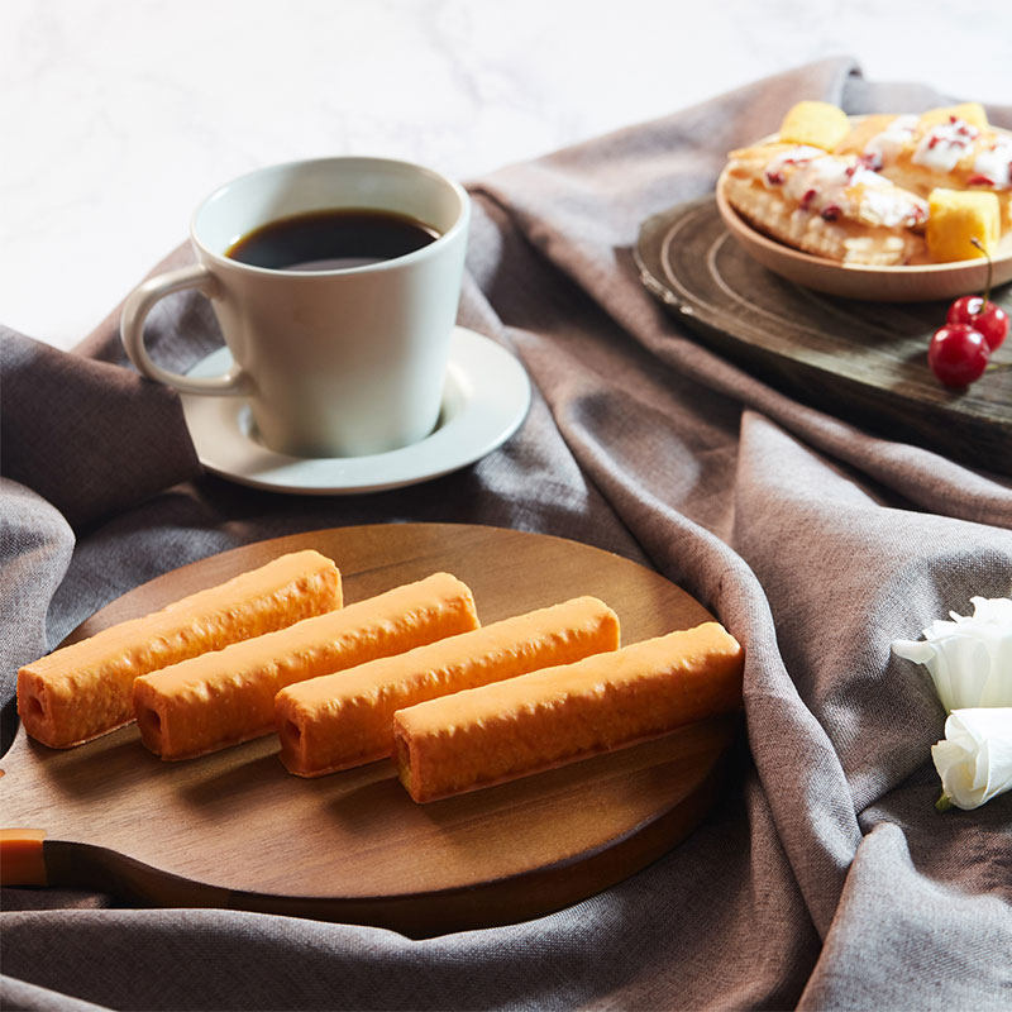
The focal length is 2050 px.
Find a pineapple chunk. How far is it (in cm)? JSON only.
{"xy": [962, 224], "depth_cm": 76.1}
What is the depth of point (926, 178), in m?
0.801
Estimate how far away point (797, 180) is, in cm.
79.2
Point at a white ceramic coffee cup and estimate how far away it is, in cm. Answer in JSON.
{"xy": [328, 316], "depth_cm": 68.0}
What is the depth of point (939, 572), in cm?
64.0
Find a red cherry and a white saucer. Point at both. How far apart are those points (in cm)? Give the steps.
Red cherry: pixel (958, 354), depth ≈ 71.4 cm
White saucer: pixel (445, 450), depth ≈ 71.9 cm
Gap in the image plane ≈ 18.2 cm
Depth gap = 71.9 − 71.4 = 0.5 cm
Total distance = √(gap in the image plane² + depth gap²) = √(18.2² + 0.5²) = 18.2 cm
